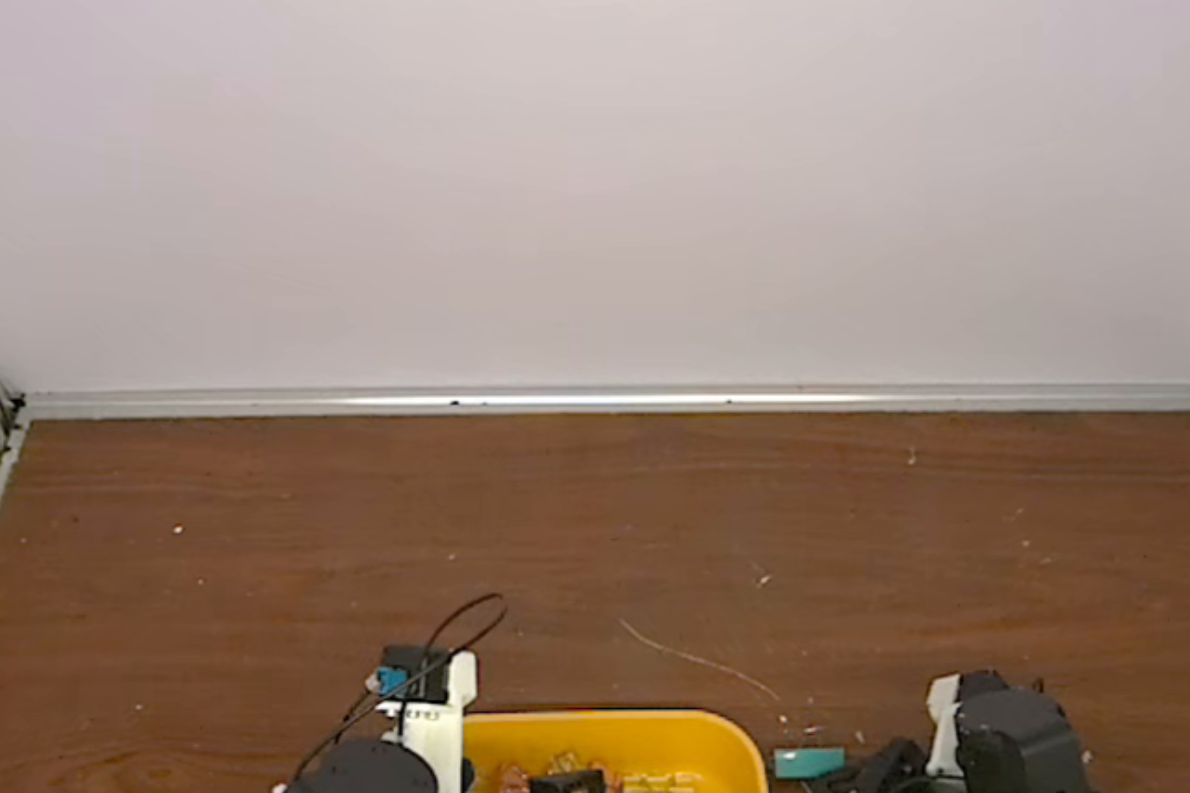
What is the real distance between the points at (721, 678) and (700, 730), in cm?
11.8
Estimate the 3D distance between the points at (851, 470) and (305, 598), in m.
0.492
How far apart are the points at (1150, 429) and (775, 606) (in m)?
0.410
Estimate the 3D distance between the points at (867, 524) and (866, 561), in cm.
4.3
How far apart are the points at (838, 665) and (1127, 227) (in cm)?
43.7
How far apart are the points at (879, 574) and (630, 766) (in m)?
0.285
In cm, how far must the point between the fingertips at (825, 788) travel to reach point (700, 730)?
9.9
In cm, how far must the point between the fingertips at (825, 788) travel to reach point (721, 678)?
13.6
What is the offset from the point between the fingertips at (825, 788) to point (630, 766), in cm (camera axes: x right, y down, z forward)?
-13.6, -0.9, 3.5
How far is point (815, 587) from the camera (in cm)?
110.4
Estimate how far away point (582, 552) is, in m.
1.133
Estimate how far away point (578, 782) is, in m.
0.754
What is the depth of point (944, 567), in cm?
111.4
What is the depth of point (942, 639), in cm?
108.8
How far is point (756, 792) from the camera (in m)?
0.912
